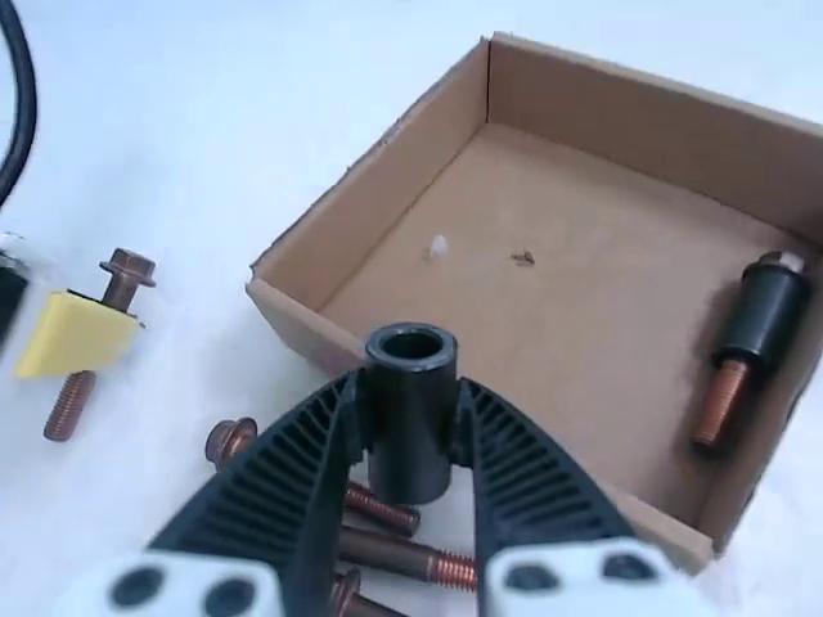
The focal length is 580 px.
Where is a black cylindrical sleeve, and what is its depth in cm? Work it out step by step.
Location: (413, 451)
Edges: (408, 322), (418, 506)
Apparent size = √((418 - 408)² + (506 - 322)²) = 184 px
True size ≈ 4.0 cm
Depth = focal length × true size / apparent size = 580 × 4.0 / 184 = 12.6 cm
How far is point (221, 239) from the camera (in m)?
0.275
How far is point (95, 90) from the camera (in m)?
0.372
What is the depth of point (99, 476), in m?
0.217
